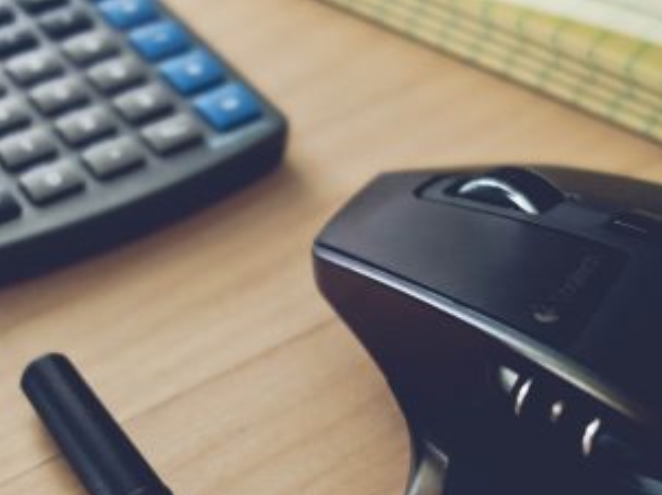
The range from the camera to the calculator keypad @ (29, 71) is 12.7in.
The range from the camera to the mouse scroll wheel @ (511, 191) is 10.7in.
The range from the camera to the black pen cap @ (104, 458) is 10.4in.
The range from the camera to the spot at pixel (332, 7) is 14.5in.
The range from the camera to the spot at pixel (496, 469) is 10.3in.
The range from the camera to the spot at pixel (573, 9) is 13.1in.
